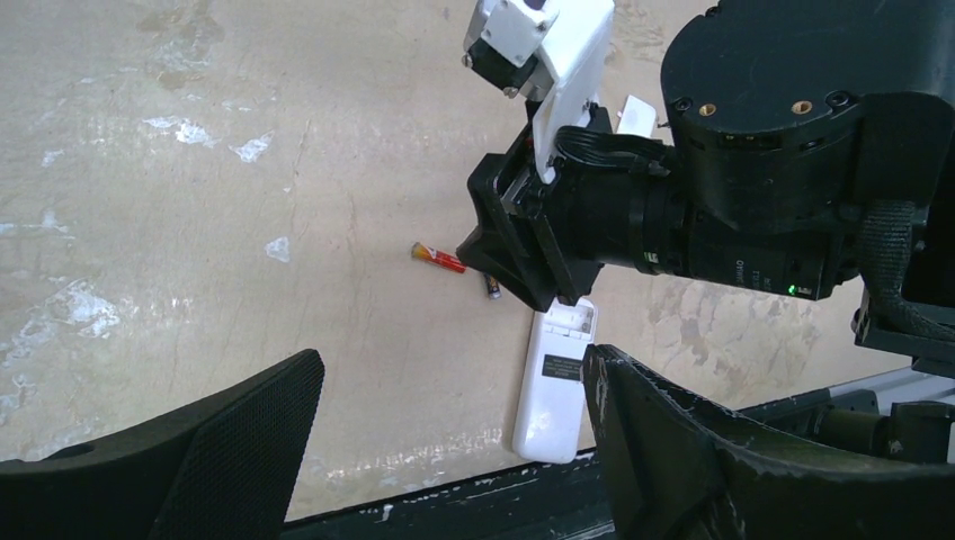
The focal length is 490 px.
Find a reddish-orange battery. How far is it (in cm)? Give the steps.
Position in the image: (422, 252)
Opposite edges: (412, 248), (466, 269)
Size in pixels = √((466 − 412)² + (269 − 248)²) = 58 px
Actual size ≈ 4.4 cm
Depth = focal length × actual size ÷ size in pixels = 490 × 4.4 ÷ 58 = 37.2 cm
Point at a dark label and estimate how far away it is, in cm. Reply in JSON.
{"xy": [562, 368], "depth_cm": 38.5}
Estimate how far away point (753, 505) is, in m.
0.063
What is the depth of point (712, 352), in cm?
47.7
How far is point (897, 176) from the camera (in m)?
0.130
